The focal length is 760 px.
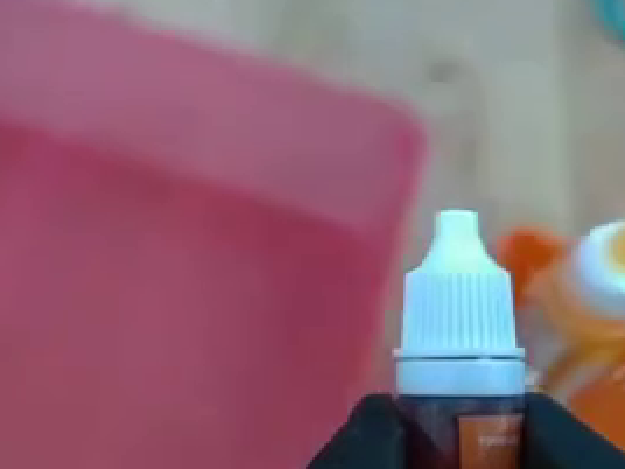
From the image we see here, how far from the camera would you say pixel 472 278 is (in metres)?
0.096

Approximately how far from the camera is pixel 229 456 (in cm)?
27.1

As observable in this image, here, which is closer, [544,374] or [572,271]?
[572,271]

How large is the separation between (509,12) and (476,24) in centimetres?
2.8

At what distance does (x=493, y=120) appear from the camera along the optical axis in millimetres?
396

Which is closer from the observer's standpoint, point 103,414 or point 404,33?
point 103,414

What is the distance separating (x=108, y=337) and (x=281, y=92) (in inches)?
4.54

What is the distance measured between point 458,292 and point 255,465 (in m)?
0.194

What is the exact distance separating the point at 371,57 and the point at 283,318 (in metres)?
0.171

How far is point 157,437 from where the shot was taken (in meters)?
0.273

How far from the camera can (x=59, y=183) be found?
334 mm

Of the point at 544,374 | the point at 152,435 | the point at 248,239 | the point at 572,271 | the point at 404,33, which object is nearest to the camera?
the point at 572,271

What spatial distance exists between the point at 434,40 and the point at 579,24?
102 mm

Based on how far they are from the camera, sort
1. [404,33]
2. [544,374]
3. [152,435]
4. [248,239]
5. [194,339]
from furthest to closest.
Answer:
[404,33] > [248,239] > [194,339] > [152,435] > [544,374]

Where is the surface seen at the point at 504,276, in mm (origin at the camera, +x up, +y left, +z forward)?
(-6, -26, 98)

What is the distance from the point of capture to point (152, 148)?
0.346 meters

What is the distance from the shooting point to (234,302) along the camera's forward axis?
31.0 cm

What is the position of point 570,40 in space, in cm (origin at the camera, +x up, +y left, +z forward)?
(11.6, -15.5, 44.8)

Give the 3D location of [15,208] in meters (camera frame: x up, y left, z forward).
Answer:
(0.010, 0.120, 0.323)

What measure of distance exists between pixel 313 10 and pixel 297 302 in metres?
0.190

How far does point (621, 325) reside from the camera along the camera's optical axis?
22.6 cm

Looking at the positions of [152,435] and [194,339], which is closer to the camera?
[152,435]

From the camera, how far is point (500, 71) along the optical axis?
420 mm
